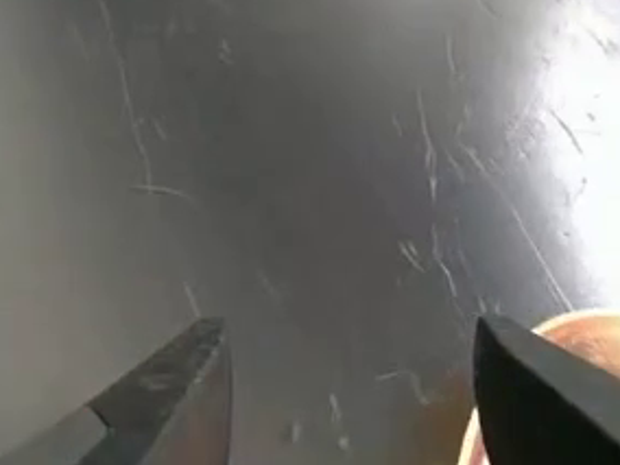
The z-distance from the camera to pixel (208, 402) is 3 in.
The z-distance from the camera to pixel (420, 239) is 8 in.
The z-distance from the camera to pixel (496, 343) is 4 in.
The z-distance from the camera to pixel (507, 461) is 4 in.
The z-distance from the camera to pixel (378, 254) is 8 in.
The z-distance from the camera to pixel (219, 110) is 8 in.
